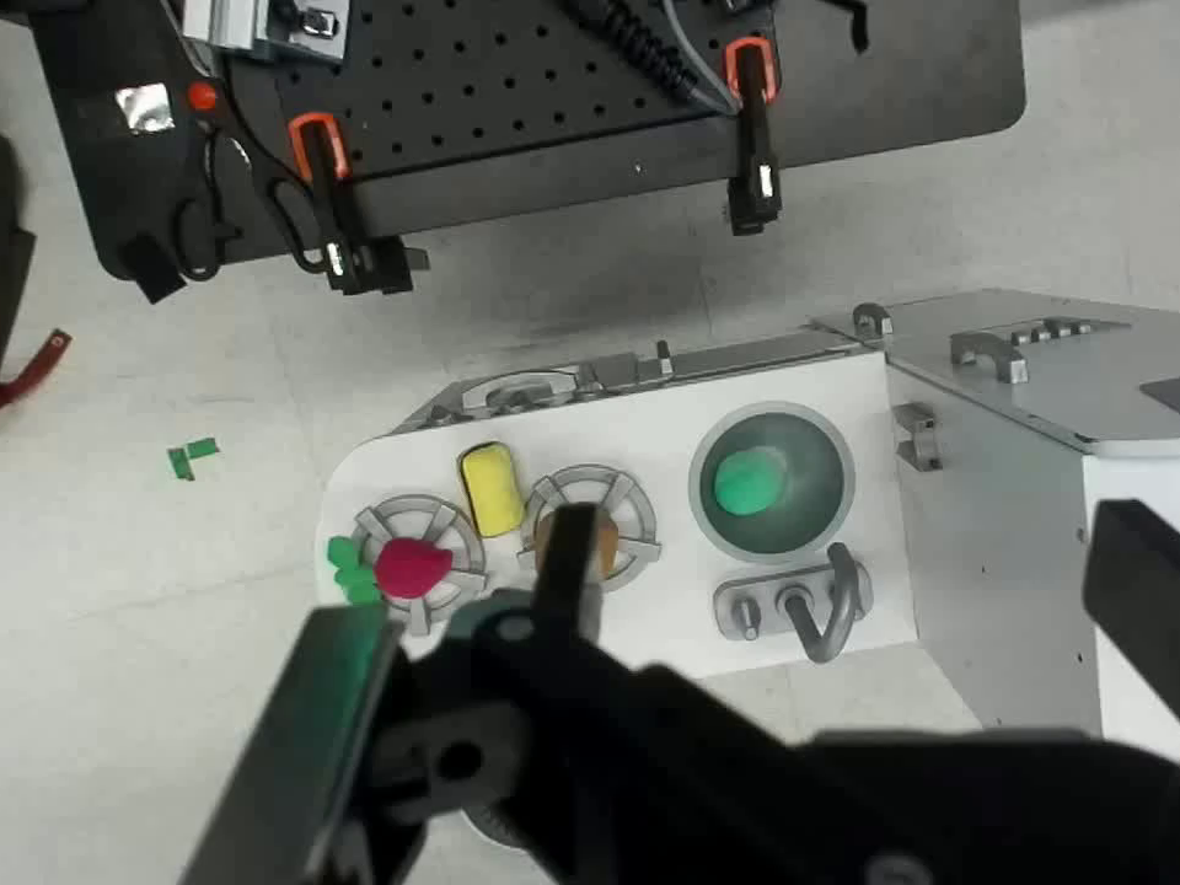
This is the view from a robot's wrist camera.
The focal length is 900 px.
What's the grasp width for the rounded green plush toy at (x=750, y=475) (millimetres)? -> 71 millimetres.
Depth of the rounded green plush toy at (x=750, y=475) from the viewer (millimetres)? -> 883 millimetres.
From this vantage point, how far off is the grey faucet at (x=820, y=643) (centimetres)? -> 79.6 centimetres.
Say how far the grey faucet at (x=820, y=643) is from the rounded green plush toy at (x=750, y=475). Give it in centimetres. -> 17.9 centimetres.
